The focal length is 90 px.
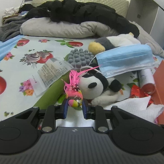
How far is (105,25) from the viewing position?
44.4 cm

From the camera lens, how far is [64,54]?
33.2 centimetres

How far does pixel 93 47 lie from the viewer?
11.20 inches

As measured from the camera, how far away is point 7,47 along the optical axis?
0.305 metres

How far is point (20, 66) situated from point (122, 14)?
6.581ft

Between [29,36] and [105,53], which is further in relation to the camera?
[29,36]

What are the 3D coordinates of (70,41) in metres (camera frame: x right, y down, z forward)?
(-0.053, -0.189, 0.416)

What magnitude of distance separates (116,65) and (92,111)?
170mm

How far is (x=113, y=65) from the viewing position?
0.766 ft

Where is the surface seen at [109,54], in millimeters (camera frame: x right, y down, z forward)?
(73, -72, 233)

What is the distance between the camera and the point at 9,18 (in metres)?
0.905

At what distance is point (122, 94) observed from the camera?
0.263 meters

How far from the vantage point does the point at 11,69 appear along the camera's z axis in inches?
9.36

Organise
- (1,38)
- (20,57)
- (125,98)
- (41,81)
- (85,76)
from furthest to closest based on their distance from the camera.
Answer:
(1,38) > (20,57) > (125,98) > (41,81) > (85,76)

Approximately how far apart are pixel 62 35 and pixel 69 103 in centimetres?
40.0

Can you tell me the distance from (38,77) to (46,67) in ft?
0.115

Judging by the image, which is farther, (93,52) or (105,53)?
(93,52)

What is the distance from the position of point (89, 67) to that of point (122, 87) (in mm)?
133

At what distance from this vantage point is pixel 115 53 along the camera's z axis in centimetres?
22.9

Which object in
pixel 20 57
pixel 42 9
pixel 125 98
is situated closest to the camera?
pixel 125 98

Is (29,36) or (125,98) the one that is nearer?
(125,98)

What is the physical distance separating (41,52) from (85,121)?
11.19 inches

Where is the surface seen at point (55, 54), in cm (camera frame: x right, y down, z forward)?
(-9.8, -10.1, 32.7)
